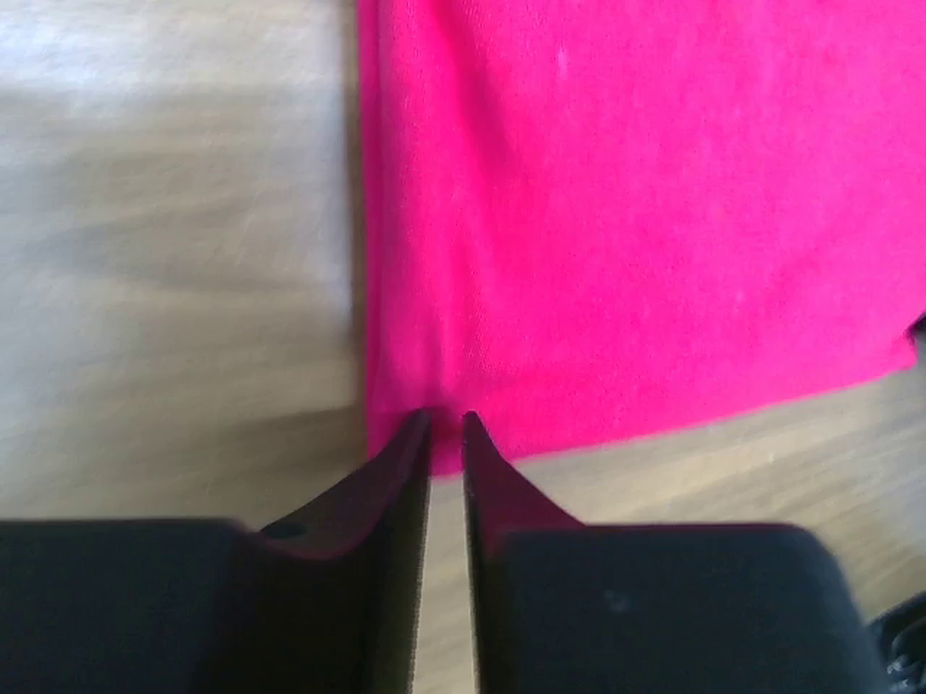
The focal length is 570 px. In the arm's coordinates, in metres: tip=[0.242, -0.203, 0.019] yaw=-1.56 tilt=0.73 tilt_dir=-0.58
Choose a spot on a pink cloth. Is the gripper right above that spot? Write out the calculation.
Pink cloth: at (647, 210)
Where the gripper would land: (435, 408)
Error right in the picture ≈ 0.071 m
Error up in the picture ≈ 0.050 m
Picture right, in the arm's axes = (cos(yaw), sin(yaw)) = (cos(-1.56), sin(-1.56)) = (0.011, -1.000)
Picture up, in the arm's axes = (-sin(yaw), cos(yaw)) = (1.000, 0.011)
Move = error right · picture right + error up · picture up = 0.071 · (0.011, -1.000) + 0.050 · (1.000, 0.011) = (0.051, -0.070) m
Goal = tip + move = (0.242, -0.203) + (0.051, -0.070) = (0.293, -0.273) m
Length of the move = √(0.051² + (-0.070)²) = 0.087 m
Lined up (within 0.02 m)? 0.087 ≥ 0.02, so no
